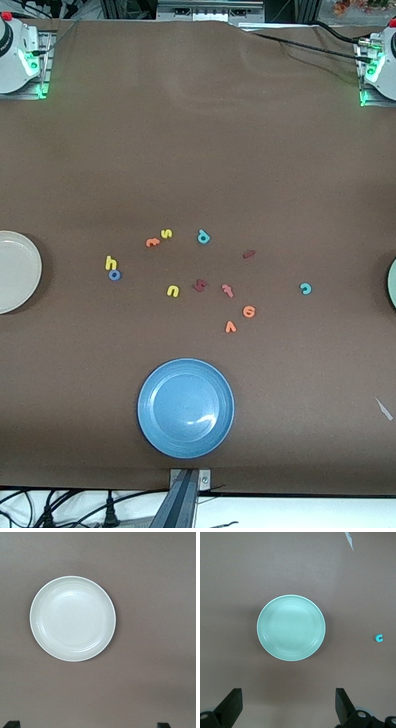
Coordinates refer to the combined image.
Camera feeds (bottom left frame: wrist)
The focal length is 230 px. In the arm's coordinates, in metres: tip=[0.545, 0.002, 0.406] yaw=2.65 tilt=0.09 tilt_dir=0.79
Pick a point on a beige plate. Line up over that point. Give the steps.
Beige plate: pixel (72, 619)
Where the gripper would land: (104, 635)
Error right in the image ≈ -0.074 m
Error up in the image ≈ 0.040 m
Image right, in the arm's axes = (cos(yaw), sin(yaw)) = (cos(2.65), sin(2.65)) = (-0.882, 0.472)
Image up, in the arm's axes = (-sin(yaw), cos(yaw)) = (-0.472, -0.882)
Move = error right · image right + error up · image up = -0.074 · (-0.882, 0.472) + 0.040 · (-0.472, -0.882) = (0.046, -0.070) m
New position = tip + move = (0.545, 0.002) + (0.046, -0.070) = (0.591, -0.068) m
Length of the move = √(0.046² + (-0.070)²) = 0.084 m
Lined up before the move (within 0.02 m)? 0.084 ≥ 0.02, so no
